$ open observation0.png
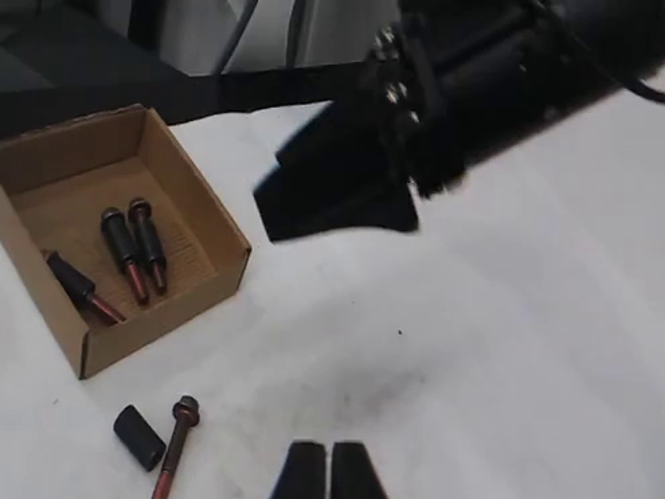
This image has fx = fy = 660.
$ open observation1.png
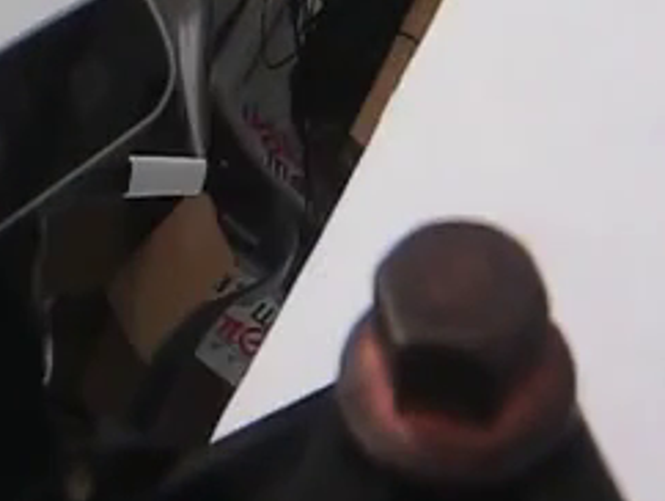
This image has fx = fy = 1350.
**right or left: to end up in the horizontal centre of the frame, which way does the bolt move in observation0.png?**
right

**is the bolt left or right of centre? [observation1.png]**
right

